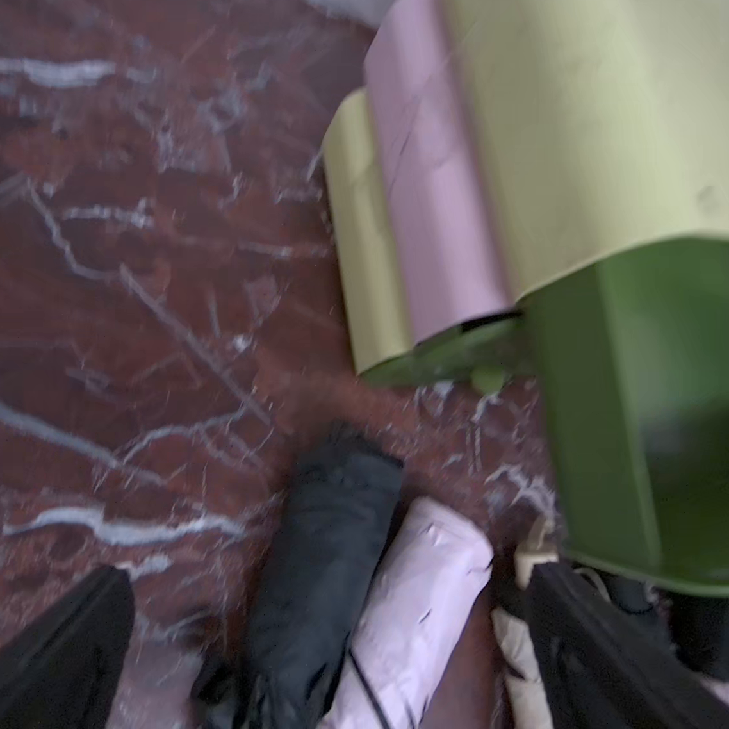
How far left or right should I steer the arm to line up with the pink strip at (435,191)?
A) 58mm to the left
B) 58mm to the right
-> B
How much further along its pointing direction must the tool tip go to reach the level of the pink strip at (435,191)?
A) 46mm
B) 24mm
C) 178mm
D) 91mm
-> C
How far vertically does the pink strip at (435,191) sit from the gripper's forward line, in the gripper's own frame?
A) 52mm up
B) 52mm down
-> A
